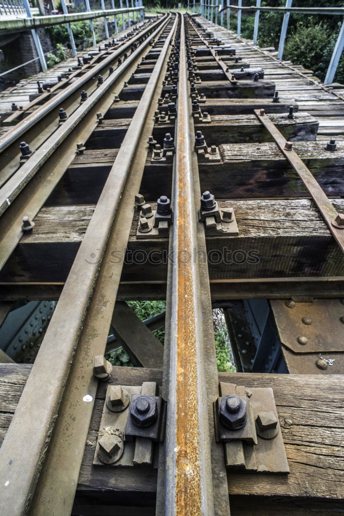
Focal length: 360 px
The dark weathered timber near (214,130) appears at a camera distance of 187.8 cm.
The metal bracket near (249,430) is at a depth of 72.8 cm.
Measured from the camera, the large bolt near (232,412) is 72.7 cm away.
The spot at pixel (196,423) appears at a camera distance of 70.2 cm.
The distance between the lens and the spot at pixel (269,183) is 156.0 cm.
The spot at pixel (295,243) has a depth from the camera of 114.8 cm.
The camera depth at the spot at pixel (192,278) is 95.1 cm.
